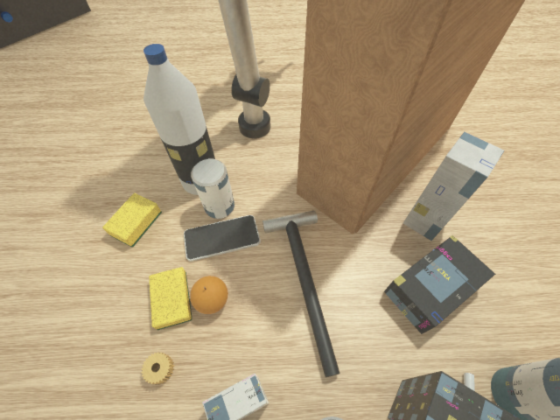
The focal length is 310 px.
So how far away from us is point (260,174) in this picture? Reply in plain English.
Roughly 73.1 centimetres from the viewpoint.
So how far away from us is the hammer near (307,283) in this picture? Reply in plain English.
Roughly 56.4 centimetres from the viewpoint.
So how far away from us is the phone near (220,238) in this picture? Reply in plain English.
Roughly 63.4 centimetres from the viewpoint.
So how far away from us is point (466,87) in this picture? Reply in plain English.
Roughly 63.3 centimetres from the viewpoint.
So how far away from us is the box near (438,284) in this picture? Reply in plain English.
Roughly 52.5 centimetres from the viewpoint.
